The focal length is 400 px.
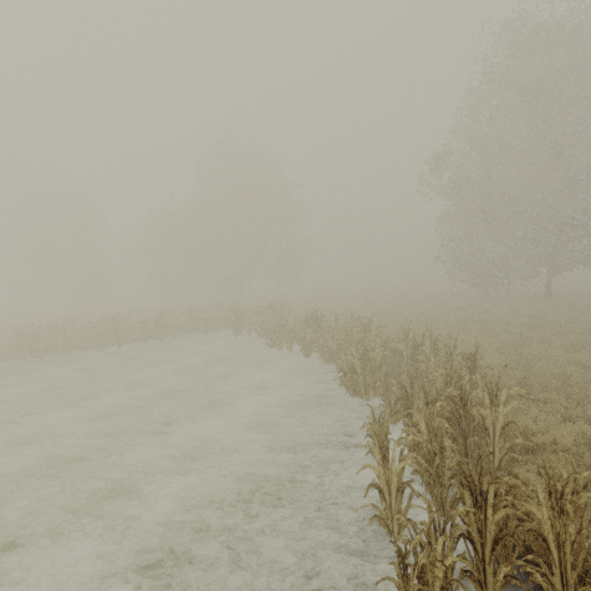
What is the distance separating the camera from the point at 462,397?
7603 mm

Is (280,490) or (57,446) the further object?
(57,446)

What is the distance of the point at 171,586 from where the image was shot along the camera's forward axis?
5505 millimetres

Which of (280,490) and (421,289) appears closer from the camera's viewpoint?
(280,490)

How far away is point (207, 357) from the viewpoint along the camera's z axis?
19.9 m

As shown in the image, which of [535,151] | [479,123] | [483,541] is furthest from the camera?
[479,123]

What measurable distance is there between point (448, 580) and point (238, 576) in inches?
120

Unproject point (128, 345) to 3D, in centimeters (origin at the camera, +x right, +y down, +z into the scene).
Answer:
(-1017, 305, 2314)

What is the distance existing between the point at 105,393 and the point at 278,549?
37.3ft

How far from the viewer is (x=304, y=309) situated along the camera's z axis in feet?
107

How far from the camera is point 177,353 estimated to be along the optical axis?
2092 cm

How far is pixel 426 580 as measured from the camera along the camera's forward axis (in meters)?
4.28

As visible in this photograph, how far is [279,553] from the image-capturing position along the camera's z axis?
6.07m

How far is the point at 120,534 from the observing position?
6.74m

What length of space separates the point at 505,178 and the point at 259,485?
29256 mm

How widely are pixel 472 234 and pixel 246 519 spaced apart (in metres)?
29.8

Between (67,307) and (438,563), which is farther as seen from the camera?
(67,307)

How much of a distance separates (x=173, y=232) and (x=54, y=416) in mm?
29461

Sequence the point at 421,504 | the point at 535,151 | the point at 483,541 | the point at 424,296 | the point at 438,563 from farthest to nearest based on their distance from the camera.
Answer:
the point at 424,296
the point at 535,151
the point at 421,504
the point at 483,541
the point at 438,563
